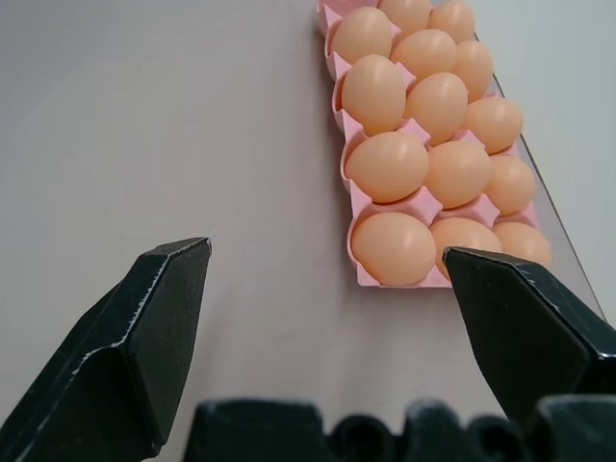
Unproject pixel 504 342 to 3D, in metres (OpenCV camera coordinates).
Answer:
(0.040, 0.022, 0.076)

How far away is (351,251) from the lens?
202 mm

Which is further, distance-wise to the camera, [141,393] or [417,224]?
[417,224]

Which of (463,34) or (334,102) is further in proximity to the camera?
(463,34)

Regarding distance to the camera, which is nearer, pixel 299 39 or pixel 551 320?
pixel 551 320

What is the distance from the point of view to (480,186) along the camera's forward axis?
22.2 cm

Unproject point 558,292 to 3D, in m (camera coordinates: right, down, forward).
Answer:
(0.045, 0.011, 0.067)

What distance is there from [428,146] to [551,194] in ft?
0.460

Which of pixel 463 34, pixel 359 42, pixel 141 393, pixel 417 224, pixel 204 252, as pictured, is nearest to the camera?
pixel 141 393

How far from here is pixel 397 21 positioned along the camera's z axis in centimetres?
27.4

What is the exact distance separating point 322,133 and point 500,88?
199mm

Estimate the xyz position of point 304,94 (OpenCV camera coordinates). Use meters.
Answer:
(0.001, -0.093, 0.260)

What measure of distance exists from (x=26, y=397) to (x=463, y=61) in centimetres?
29.6

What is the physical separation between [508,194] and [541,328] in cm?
19.0

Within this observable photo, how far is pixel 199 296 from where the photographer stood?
9.7 centimetres

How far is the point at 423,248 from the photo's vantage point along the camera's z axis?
0.189 m

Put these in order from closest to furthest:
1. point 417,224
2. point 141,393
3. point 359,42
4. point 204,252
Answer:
point 141,393, point 204,252, point 417,224, point 359,42

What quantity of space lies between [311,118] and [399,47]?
0.261 feet

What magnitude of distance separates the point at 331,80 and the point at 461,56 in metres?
0.092

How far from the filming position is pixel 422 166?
0.205 metres

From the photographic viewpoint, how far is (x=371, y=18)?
0.241 metres

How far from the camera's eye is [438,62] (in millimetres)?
250

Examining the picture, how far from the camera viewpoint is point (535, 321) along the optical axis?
0.220 feet
